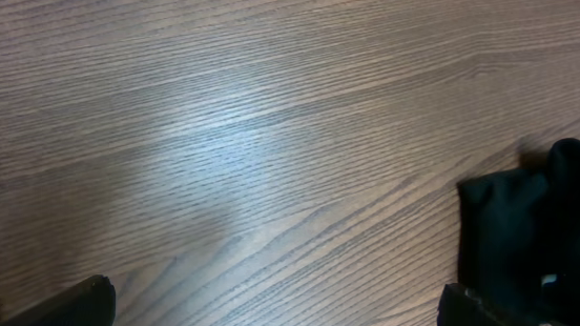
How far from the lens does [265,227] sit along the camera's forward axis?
29.0cm

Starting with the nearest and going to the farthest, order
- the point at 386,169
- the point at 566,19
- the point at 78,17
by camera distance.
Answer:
1. the point at 78,17
2. the point at 386,169
3. the point at 566,19

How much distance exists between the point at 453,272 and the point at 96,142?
35.9 cm

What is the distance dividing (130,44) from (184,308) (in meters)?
0.210

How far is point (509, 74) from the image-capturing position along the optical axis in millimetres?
395

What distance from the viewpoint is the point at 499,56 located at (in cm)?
39.1

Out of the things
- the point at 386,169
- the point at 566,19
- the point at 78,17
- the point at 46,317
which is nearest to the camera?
the point at 46,317

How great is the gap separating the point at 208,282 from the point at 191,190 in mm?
76

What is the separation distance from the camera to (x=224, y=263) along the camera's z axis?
27.7 centimetres

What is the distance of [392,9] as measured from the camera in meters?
0.343

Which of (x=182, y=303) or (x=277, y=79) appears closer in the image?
(x=182, y=303)

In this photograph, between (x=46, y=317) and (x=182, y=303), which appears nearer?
(x=46, y=317)

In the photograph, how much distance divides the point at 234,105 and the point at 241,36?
0.195ft

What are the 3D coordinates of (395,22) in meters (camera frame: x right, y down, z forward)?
(0.104, -0.138, 0.344)

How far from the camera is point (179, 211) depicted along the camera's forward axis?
26.7 cm

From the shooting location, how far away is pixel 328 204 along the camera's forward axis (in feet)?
1.022

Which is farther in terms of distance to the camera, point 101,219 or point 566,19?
point 566,19

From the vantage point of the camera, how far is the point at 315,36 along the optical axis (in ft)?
1.028

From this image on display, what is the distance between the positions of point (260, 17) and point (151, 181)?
0.541ft

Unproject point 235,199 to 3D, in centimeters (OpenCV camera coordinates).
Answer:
(-4.5, 3.0, 28.3)

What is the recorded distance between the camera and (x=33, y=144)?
23.4 centimetres

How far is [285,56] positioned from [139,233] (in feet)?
0.626

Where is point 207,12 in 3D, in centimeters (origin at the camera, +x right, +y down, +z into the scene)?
(-6.8, -12.3, 28.1)
